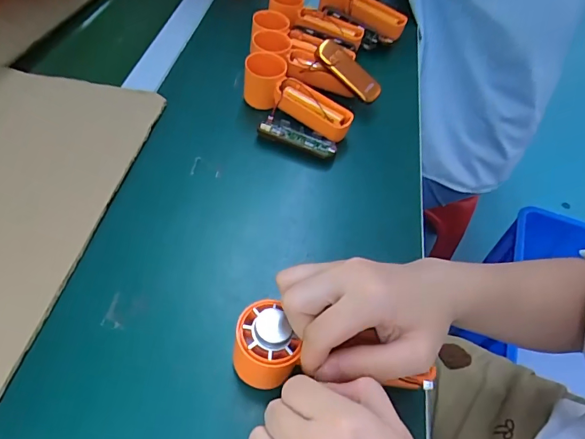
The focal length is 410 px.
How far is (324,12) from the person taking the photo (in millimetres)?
530

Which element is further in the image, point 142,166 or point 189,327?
point 142,166

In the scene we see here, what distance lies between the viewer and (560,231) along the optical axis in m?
0.93

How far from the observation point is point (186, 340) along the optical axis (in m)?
0.29

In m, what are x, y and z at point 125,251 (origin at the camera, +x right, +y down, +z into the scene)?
(-0.138, 0.026, 0.328)

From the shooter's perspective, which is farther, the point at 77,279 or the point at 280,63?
the point at 280,63

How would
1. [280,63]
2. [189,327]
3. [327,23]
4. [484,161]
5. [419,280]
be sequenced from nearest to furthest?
[419,280]
[189,327]
[280,63]
[327,23]
[484,161]

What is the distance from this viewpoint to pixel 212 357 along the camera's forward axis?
0.29 metres

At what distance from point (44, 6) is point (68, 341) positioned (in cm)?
54.8

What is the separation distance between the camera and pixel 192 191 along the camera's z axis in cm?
38.2

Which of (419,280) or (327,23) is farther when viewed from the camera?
(327,23)

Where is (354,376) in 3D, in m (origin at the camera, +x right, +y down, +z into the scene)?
(0.034, 0.086, 0.228)

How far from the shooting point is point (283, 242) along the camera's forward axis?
34.7cm

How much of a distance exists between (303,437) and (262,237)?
183mm

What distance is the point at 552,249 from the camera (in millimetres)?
932

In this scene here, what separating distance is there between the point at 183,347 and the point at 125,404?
0.05m

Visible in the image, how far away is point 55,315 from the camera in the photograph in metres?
0.29

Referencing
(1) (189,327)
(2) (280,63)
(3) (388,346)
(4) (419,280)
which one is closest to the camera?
(3) (388,346)

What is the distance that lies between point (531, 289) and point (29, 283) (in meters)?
0.39

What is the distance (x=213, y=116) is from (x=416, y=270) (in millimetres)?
277

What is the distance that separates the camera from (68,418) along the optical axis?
252mm

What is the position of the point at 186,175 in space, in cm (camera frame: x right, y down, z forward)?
(-10.3, -4.2, 39.0)

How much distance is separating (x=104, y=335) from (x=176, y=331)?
1.95 inches
